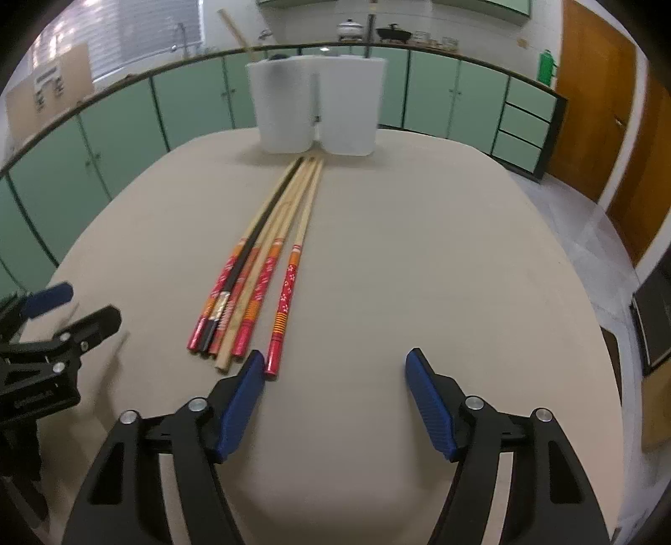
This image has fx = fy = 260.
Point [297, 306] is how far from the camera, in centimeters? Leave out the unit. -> 14.5
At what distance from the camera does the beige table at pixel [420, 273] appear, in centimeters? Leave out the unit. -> 16.0
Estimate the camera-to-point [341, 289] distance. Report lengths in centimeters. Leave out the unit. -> 15.2
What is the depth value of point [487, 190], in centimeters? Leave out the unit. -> 23.9
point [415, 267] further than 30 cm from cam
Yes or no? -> no
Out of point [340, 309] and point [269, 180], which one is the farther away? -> point [269, 180]
